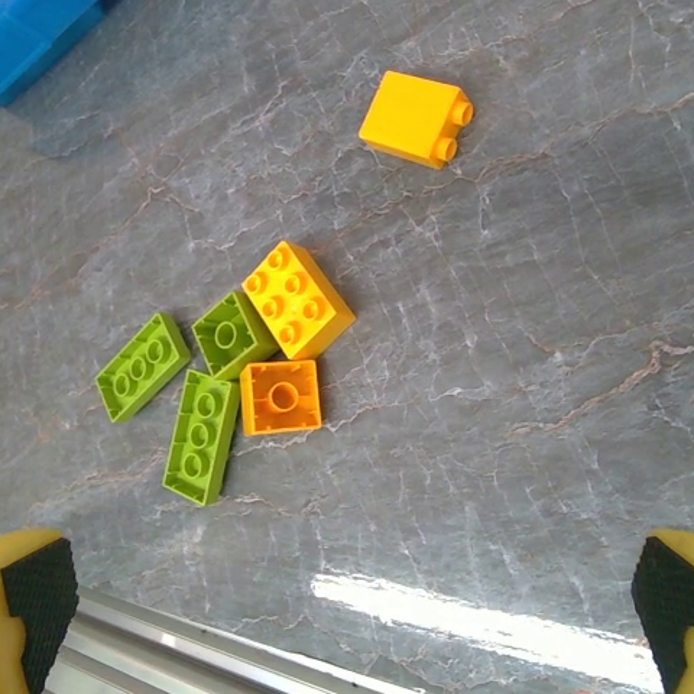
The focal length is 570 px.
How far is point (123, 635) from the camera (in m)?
0.323
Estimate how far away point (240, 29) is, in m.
0.320
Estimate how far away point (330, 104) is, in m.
0.283
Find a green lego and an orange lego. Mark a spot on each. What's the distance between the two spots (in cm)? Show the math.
Green lego: pixel (158, 353), depth ≈ 31.8 cm
Orange lego: pixel (295, 300), depth ≈ 25.8 cm
Difference in the image plane ≈ 8.7 cm
Depth difference = 31.8 - 25.8 = 6.0 cm
Straight-line distance = sqrt(difference in the image plane^2 + depth difference^2) = sqrt(8.7^2 + 6.0^2) = 10.6 cm
